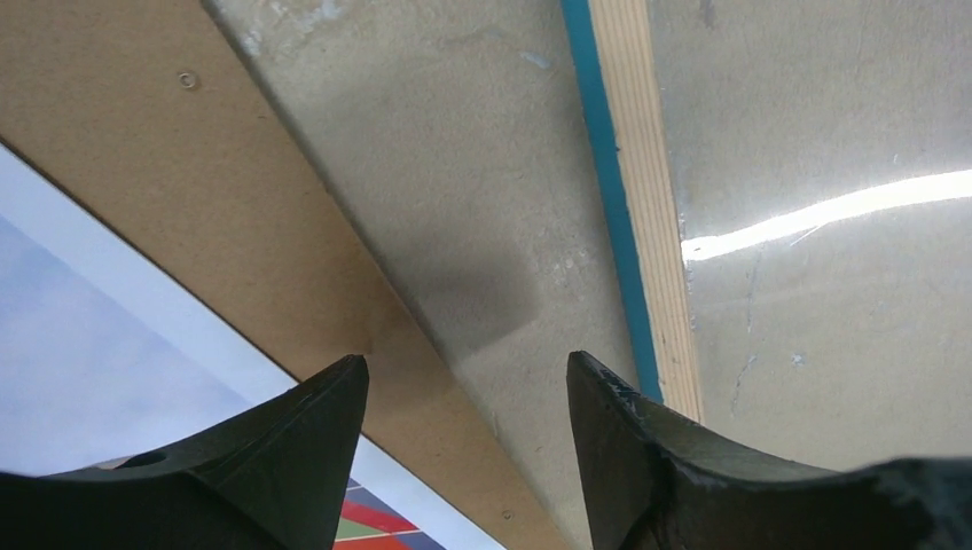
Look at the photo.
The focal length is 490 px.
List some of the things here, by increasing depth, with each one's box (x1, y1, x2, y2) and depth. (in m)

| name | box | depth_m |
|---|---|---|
| brown wooden board | [0, 0, 564, 549] | 0.125 |
| white-bordered printed sheet | [0, 146, 502, 550] | 0.146 |

